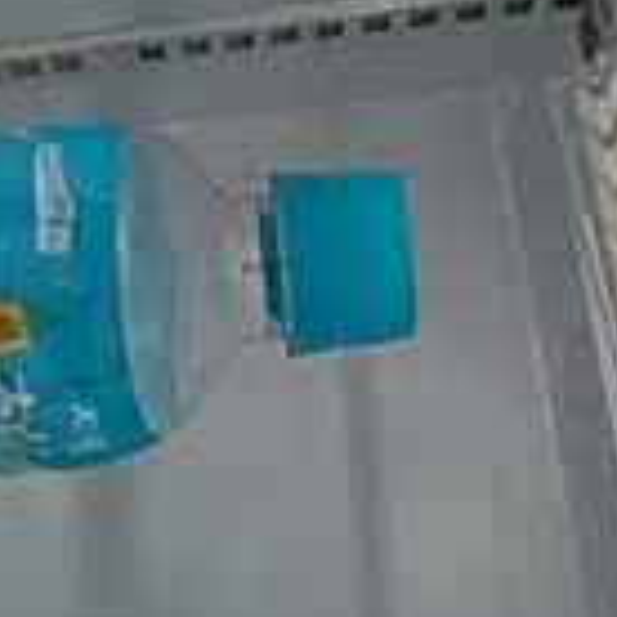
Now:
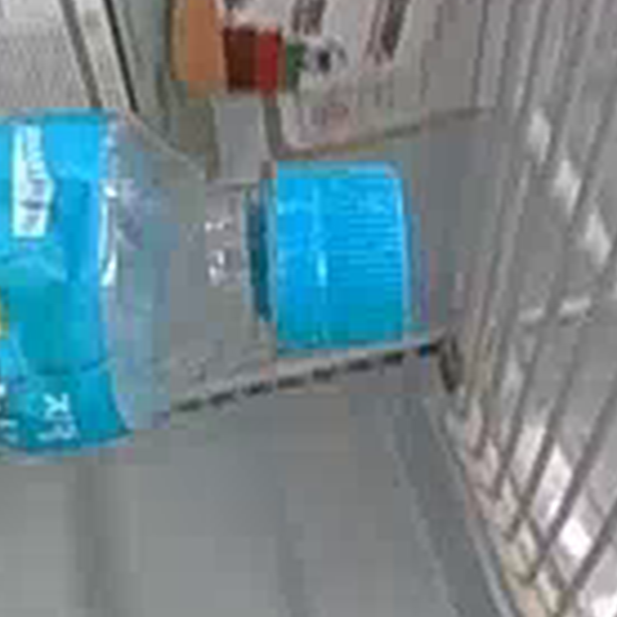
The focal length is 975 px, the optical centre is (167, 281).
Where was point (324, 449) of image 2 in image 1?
[408, 126]
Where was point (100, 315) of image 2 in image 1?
moved
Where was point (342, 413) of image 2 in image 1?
[438, 84]
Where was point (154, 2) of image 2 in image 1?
out of view
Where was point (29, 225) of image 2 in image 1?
moved
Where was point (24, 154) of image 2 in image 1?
moved
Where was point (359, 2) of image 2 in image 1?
out of view
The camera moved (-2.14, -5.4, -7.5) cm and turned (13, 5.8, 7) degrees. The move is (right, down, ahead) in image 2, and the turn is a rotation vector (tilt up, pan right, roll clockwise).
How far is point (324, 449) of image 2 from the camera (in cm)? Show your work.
Same point in image 1: (408, 126)
Lens distortion: small
With the camera's turn undone = (408, 126) rotated by (-13, -5.8, -7) degrees = (296, 328)
Parallax in y = 328 - 449 = -121 px
Pixels from centre = 328 - 281 = 47 px
Depth = (focal length × move down - pixels from centre × move ahead) / parallax = (975 × (-5.4) - 47 × (-7.5)) / (-121) = (-5265 - (-352.5)) / (-121) = -4912.5 / (-121) = 40.6 cm
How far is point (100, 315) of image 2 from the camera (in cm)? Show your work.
Same point in image 1: it moved, so can't triangulate
Depth by eye ≈ 10.6 cm
